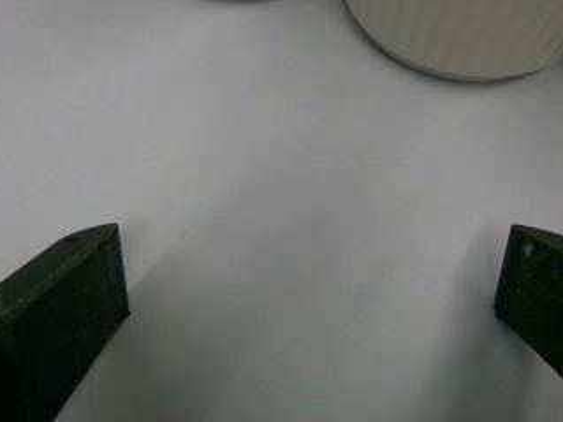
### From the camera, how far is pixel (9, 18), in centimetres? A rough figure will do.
14 cm or so.

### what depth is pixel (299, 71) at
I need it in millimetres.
Approximately 132 mm.

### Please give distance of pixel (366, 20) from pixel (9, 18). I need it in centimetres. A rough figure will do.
Around 13 cm.

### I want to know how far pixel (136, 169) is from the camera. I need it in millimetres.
114 mm.

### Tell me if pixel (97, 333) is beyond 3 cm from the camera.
Yes.

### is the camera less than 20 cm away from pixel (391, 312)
Yes.

